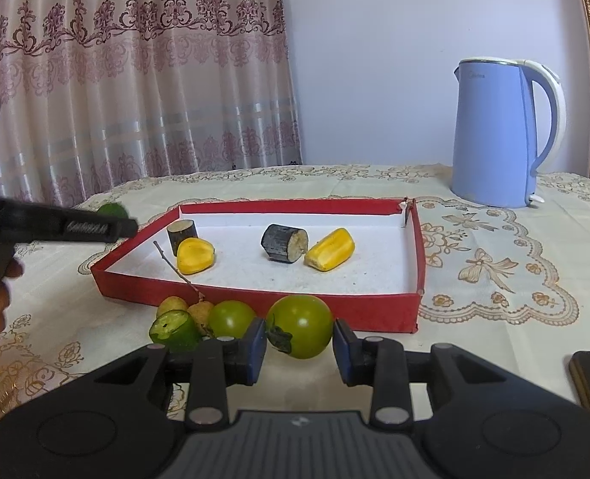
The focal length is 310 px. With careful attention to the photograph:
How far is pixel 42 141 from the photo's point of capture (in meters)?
0.74

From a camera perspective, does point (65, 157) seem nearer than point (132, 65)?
Yes

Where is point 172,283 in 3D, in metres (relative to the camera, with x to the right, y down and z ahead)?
(-0.101, 0.036, 0.247)

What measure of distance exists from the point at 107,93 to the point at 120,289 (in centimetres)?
95.7

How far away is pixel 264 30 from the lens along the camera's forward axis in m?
1.22

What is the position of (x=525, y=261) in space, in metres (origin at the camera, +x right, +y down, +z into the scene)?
(0.246, 0.022, 0.274)

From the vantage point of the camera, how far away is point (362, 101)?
48.55 inches

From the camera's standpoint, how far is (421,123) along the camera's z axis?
3.715 feet

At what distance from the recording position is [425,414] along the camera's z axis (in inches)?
5.28

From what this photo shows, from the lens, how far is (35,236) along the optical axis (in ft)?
0.42

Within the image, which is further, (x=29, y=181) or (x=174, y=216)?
(x=29, y=181)

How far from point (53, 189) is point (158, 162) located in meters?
0.42

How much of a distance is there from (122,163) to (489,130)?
1.09 metres

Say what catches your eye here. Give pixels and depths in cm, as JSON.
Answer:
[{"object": "round green tomato-like fruit", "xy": [300, 325], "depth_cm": 13.3}, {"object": "blue kettle", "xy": [496, 131], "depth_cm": 38.8}]

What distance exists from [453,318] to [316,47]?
4.478 ft

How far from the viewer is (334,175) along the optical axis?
24.64 inches

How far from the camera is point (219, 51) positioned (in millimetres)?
1116

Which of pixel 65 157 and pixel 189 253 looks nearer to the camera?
pixel 189 253
